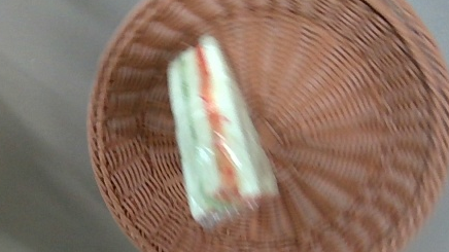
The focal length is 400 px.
Prompt: teleop here, will the sandwich fit between the pads at 30 mm open? True or false?
Response: false

Prompt: How far off is the sandwich from whoever took this picture? Roughly is fine. Answer in a sentence.
Response: The sandwich sits about 287 mm away.

